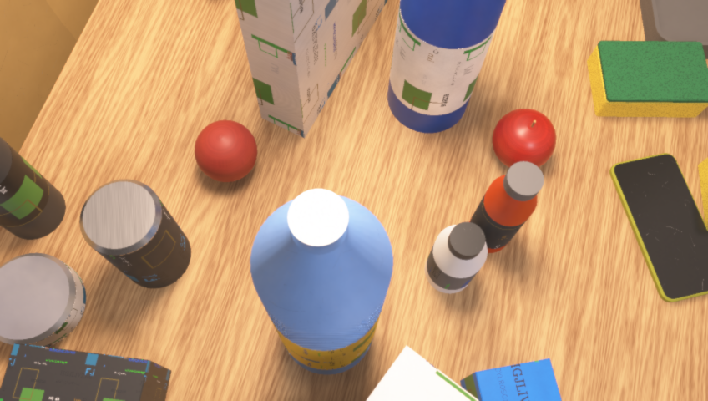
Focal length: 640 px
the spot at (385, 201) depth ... 66 cm
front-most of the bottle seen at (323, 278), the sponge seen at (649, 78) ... The bottle
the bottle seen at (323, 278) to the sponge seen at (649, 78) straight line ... 49 cm
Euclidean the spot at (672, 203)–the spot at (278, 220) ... 46 cm
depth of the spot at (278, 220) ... 38 cm
